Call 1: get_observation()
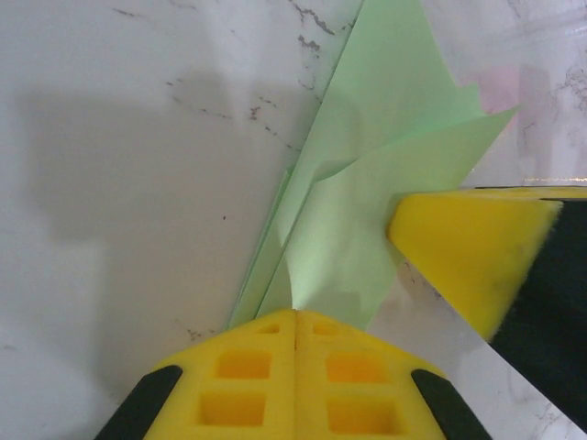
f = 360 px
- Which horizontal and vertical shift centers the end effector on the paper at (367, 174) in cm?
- 2.1 centimetres to the right, 3.2 centimetres up
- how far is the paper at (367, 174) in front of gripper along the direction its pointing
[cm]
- 3.0 centimetres
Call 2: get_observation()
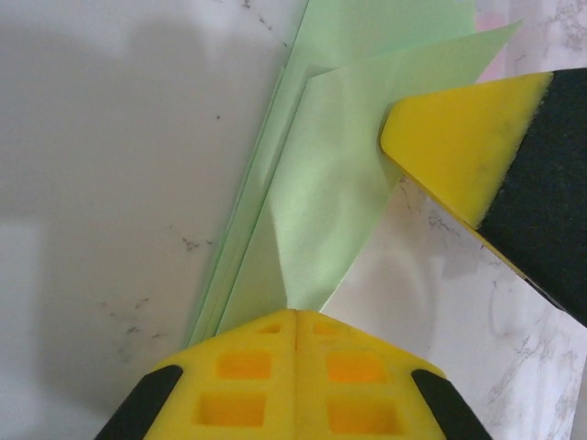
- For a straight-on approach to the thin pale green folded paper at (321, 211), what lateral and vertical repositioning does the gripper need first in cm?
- 0.6 centimetres to the right, 2.7 centimetres up
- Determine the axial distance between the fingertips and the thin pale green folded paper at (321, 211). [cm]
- 1.6 centimetres
